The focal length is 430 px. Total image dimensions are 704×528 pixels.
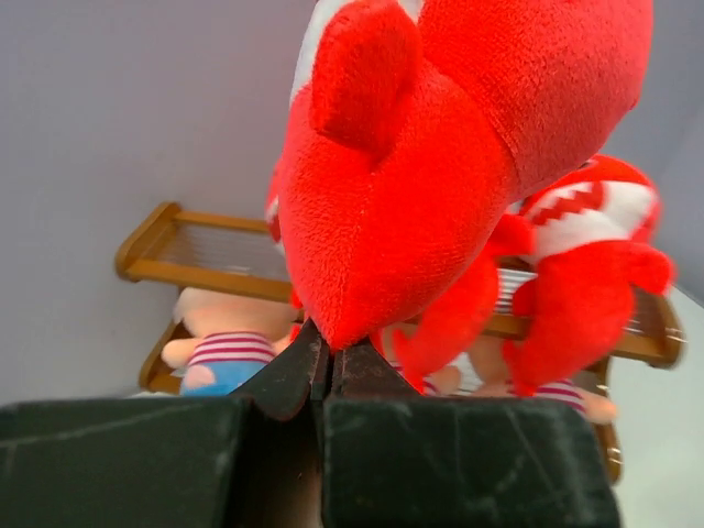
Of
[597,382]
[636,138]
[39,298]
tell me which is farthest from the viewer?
[636,138]

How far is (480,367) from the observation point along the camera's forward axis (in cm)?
39.1

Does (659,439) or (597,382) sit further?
(659,439)

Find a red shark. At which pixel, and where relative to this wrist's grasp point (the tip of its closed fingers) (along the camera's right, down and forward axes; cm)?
[440,144], offset (2.7, -4.7, -4.6)

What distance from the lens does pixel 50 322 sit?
503mm

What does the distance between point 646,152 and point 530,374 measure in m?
0.623

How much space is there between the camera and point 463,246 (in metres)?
0.110

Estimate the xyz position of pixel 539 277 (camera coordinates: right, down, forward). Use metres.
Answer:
(0.148, 0.006, 0.343)

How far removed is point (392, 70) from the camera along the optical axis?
0.316 ft

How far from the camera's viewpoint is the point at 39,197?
410 mm

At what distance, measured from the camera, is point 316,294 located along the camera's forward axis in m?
0.107

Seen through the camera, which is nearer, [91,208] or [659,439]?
[91,208]

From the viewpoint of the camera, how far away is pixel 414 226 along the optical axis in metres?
0.104

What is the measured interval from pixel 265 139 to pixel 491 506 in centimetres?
47.3

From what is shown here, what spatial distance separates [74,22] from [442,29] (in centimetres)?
36.4

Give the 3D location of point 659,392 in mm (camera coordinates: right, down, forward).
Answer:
(454, 182, 635)

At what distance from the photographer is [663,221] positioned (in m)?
0.828

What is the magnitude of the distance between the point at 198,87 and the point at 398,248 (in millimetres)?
378
